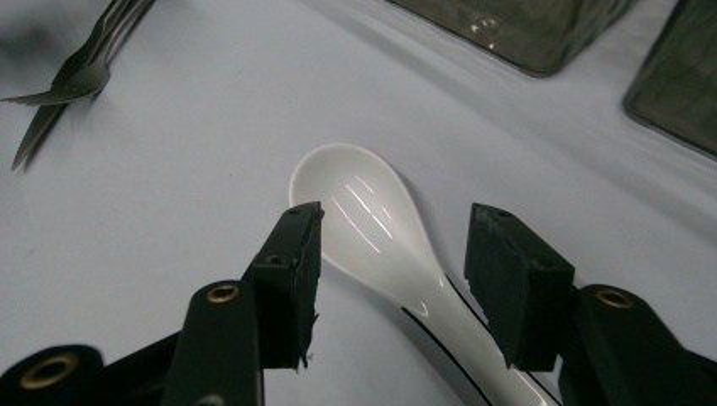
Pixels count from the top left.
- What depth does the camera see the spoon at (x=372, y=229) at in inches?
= 5.5
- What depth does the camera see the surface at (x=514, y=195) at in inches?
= 5.6
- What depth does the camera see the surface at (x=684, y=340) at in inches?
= 4.3
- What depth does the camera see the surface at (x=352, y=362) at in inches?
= 5.0
